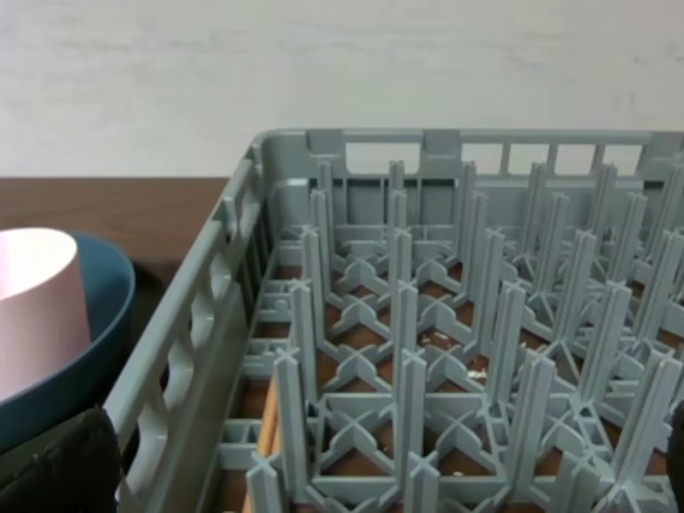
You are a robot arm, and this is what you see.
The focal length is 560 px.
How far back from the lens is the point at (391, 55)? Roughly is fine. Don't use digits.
Twenty-one inches.
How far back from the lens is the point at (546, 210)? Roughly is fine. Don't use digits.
Seventeen inches.
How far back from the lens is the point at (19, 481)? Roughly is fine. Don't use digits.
Three inches.
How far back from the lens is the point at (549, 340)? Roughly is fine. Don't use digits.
Fourteen inches.
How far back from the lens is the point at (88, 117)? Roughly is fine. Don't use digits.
Twenty-three inches.
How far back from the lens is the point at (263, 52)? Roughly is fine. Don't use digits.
Twenty-two inches.
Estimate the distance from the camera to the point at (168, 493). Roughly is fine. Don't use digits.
Nine inches.
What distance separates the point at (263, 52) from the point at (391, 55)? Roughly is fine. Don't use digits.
Five inches.
